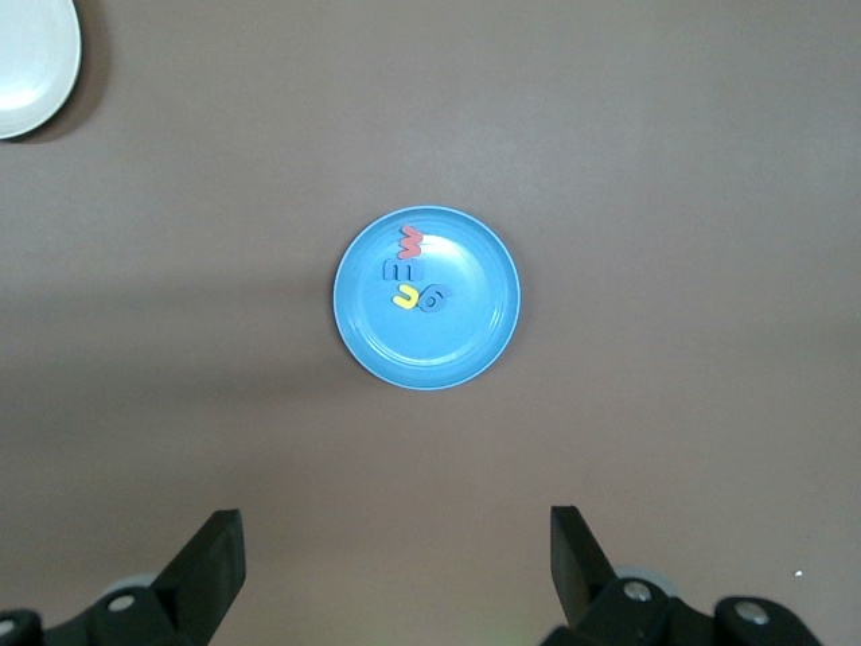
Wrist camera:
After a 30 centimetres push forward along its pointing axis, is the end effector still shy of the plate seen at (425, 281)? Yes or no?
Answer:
yes
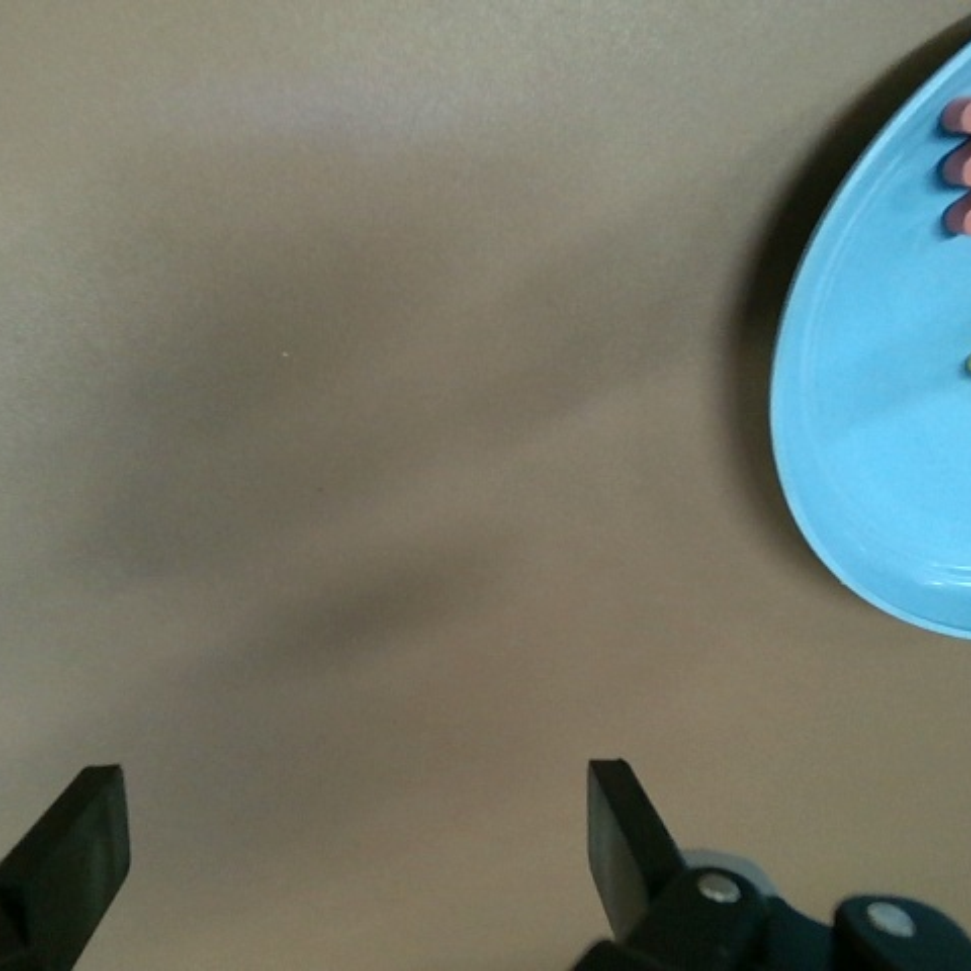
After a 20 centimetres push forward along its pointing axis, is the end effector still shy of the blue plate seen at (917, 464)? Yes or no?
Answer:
no
